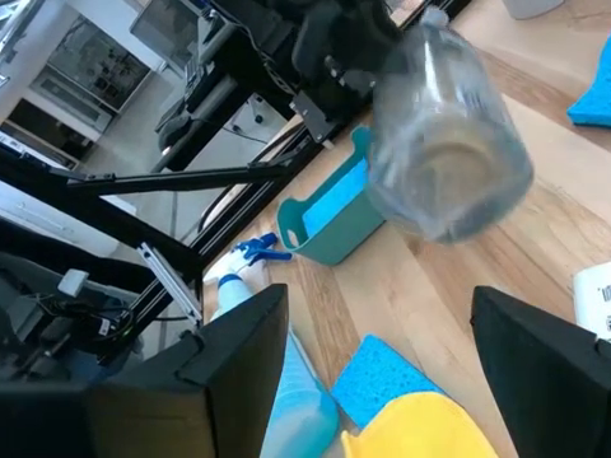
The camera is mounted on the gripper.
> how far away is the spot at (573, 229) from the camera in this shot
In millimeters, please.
293 mm
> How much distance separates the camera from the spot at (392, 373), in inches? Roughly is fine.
13 in
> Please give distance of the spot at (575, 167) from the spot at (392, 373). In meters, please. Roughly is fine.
0.22 m
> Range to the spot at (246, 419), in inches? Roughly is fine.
3 in
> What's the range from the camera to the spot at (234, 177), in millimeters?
642 mm
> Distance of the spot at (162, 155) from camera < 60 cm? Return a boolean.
false
